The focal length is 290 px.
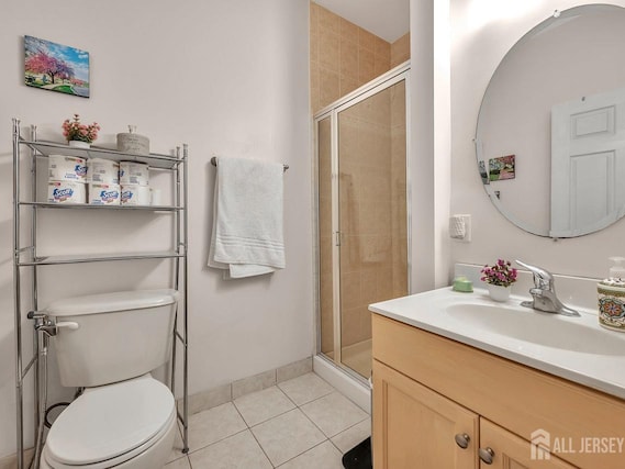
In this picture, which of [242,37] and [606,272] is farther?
[242,37]

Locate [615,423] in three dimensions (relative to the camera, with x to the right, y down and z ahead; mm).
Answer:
(529, 329, 504)

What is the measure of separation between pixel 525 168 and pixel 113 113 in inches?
70.6

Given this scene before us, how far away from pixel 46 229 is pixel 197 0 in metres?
1.40

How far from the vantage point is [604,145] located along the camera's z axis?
2.97ft

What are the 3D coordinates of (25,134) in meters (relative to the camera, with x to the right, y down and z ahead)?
(-1.20, -0.42, 1.23)

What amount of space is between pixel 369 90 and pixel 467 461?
170 centimetres

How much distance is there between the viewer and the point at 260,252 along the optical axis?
5.67ft

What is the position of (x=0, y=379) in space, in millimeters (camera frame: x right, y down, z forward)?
(-1273, 592, 1206)

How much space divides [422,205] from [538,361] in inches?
32.8

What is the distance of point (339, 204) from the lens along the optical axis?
6.30 feet

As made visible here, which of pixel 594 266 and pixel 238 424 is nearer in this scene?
pixel 594 266

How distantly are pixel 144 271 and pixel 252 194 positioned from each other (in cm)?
68

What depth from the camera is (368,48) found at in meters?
2.29

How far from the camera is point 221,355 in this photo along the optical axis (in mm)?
1694

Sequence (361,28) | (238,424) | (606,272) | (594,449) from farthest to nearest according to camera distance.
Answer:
(361,28), (238,424), (606,272), (594,449)

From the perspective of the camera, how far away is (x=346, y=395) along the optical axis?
175 centimetres

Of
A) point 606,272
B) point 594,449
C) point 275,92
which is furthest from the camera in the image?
point 275,92

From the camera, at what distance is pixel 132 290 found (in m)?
1.43

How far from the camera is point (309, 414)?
159 cm

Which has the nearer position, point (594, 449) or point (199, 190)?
point (594, 449)

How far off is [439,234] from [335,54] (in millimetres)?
1602

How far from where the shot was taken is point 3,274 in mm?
1202
